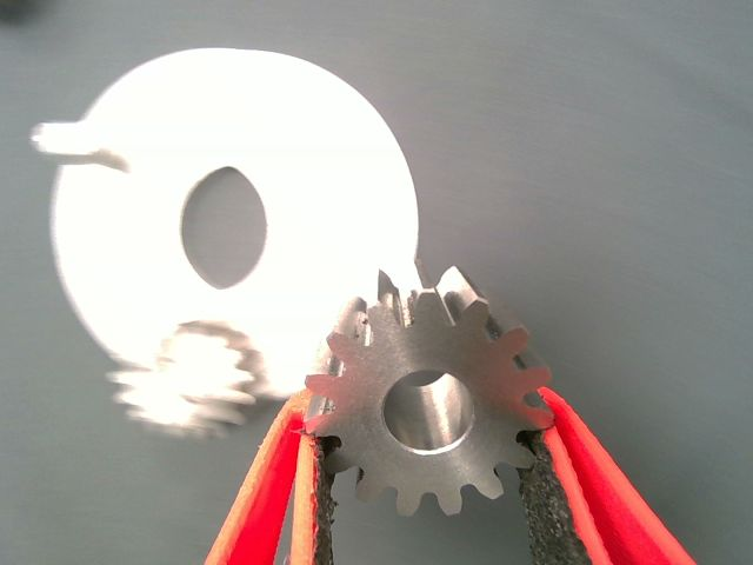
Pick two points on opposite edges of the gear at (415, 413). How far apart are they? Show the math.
True size ≈ 3.4 cm
Edges: (360, 476), (496, 324)
Apparent size = sqrt((496 - 360)^2 + (476 - 324)^2) = 204 px
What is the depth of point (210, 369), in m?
0.168
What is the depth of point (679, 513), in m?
0.169
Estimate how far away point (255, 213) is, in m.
0.178
